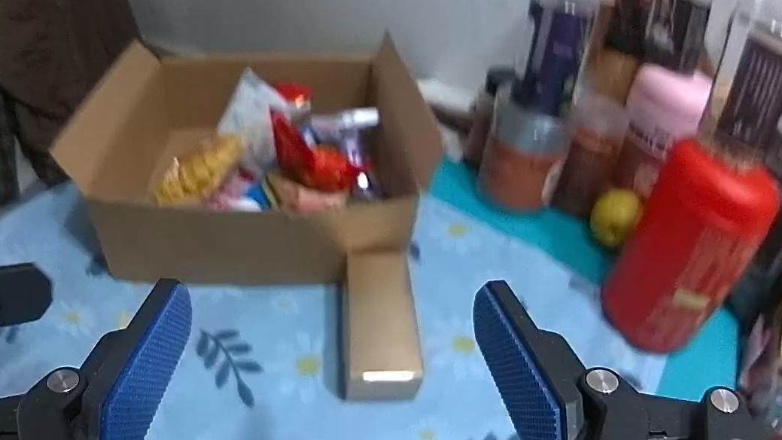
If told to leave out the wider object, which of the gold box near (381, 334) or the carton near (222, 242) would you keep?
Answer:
The gold box.
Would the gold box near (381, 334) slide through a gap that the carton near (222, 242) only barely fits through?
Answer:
Yes.
